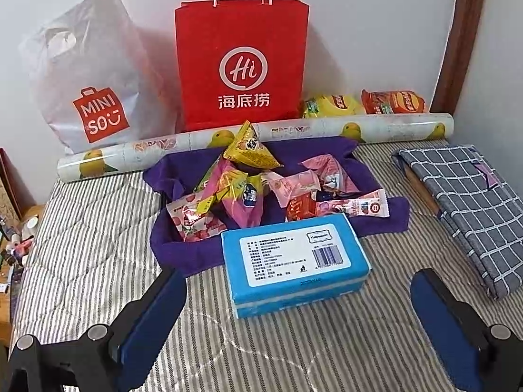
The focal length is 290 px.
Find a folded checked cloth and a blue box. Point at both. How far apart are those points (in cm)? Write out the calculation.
Folded checked cloth: at (475, 206), depth ≈ 45.8 cm
Blue box: at (296, 263), depth ≈ 31.0 cm
Difference in the image plane ≈ 32.3 cm
Depth difference = 45.8 − 31.0 = 14.8 cm
Total distance = √(difference in the image plane² + depth difference²) = √(32.3² + 14.8²) = 35.5 cm
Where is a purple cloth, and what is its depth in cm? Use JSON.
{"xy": [189, 254], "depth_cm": 33.5}
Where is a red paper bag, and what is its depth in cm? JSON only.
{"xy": [241, 68], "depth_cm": 47.4}
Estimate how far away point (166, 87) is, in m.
0.502
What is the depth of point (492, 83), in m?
0.613
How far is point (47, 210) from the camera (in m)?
0.385
